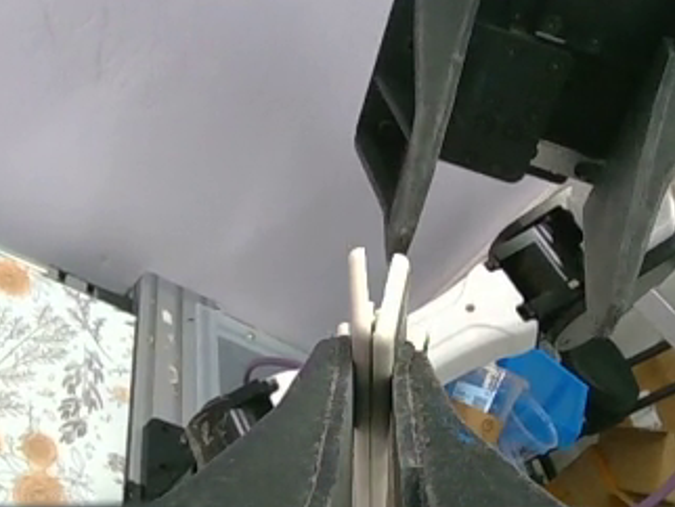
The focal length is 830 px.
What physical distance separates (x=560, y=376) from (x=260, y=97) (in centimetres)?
61.6

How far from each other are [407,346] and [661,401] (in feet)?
7.181

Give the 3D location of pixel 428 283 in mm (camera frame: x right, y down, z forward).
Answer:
(103, 34, 920)

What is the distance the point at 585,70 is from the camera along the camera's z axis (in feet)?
0.857

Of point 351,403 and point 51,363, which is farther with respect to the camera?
point 51,363

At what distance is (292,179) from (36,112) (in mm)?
234

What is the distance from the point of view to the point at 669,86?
0.227m

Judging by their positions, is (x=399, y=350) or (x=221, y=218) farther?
(x=221, y=218)

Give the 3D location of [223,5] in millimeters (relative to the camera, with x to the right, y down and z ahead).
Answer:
(-93, -203, 680)

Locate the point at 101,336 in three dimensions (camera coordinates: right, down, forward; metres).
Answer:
(-0.211, 0.075, 0.750)

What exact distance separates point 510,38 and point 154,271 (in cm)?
64.4

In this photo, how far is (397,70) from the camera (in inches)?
10.05

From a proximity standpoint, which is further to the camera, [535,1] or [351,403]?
[535,1]

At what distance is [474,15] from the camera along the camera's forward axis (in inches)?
9.28

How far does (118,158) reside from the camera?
2.480ft

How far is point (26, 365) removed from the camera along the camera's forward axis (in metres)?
0.670

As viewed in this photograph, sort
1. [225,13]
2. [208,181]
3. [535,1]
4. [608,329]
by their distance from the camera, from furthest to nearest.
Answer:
[208,181], [225,13], [535,1], [608,329]

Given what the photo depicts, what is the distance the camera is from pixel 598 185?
0.258 meters

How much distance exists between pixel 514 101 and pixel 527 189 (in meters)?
0.605

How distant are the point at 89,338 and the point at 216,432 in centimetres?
21.2

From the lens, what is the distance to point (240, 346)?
875mm

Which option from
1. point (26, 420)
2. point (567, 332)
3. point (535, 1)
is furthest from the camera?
point (26, 420)

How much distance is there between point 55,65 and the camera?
69.4 cm
